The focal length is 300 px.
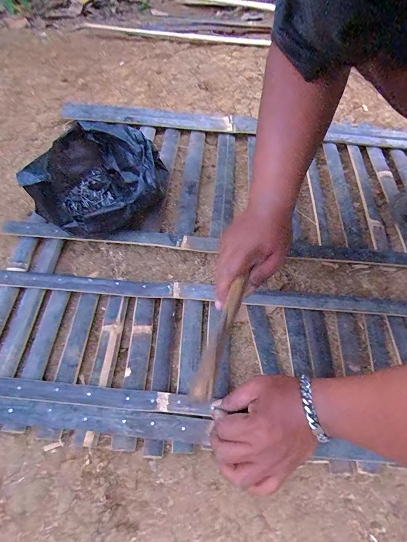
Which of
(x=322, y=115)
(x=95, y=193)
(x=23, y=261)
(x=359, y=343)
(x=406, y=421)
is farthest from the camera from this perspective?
(x=95, y=193)

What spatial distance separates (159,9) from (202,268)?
1.065m

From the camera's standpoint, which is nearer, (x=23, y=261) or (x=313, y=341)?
(x=313, y=341)

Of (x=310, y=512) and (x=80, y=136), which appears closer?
(x=310, y=512)

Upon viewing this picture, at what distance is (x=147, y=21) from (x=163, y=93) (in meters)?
0.479

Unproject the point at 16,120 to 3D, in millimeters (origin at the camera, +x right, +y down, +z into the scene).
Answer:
(-420, -338, 678)

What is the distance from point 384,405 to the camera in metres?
0.237

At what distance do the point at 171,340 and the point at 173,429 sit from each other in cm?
11.5

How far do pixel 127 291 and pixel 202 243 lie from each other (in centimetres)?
14.2

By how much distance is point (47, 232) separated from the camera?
0.501 m

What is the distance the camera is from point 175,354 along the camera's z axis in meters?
0.424

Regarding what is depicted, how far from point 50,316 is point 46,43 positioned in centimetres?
85.3

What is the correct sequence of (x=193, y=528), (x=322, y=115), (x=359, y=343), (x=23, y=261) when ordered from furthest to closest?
(x=23, y=261) > (x=359, y=343) > (x=322, y=115) > (x=193, y=528)

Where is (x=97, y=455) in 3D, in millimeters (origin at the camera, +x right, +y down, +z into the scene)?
(-126, 219, 357)

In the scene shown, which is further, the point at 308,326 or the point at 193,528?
the point at 308,326

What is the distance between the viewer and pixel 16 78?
2.429 feet

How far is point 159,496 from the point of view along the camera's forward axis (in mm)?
340

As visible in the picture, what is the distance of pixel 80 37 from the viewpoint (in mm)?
886

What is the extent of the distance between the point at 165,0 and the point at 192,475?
4.662ft

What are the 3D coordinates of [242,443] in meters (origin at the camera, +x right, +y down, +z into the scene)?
(0.039, 0.175, 0.305)

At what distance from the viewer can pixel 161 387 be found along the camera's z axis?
15.54 inches

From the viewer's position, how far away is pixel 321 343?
1.426ft

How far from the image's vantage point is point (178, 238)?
0.498 metres
